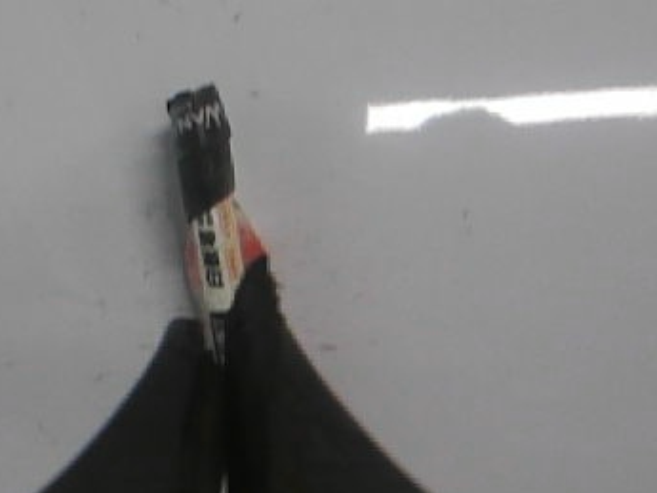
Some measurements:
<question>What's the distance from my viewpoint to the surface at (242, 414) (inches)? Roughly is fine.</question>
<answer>4 in.</answer>
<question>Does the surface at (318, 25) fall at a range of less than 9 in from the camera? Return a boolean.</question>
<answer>False</answer>
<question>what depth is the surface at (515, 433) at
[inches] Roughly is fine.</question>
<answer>14 in.</answer>
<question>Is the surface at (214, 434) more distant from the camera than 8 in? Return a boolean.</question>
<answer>False</answer>
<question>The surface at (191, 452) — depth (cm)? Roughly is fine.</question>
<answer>9 cm.</answer>
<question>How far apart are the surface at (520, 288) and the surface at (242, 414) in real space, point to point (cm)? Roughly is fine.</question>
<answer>27 cm.</answer>
